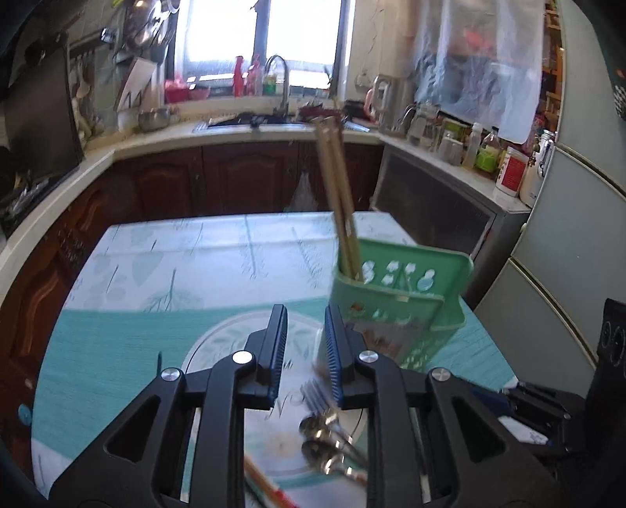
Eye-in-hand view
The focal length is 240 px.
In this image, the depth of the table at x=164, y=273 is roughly 12.5 in.
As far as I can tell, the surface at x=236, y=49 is 40.1 in from the camera.
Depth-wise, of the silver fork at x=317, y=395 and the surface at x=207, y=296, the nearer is the silver fork at x=317, y=395.
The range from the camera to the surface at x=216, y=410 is 2.0 in.
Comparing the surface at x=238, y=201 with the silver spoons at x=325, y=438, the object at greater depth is the surface at x=238, y=201.
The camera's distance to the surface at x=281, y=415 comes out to 7.3 in.
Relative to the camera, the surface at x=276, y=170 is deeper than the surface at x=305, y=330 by 23.8 in.
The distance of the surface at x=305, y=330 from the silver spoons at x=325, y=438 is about 5.1 in.
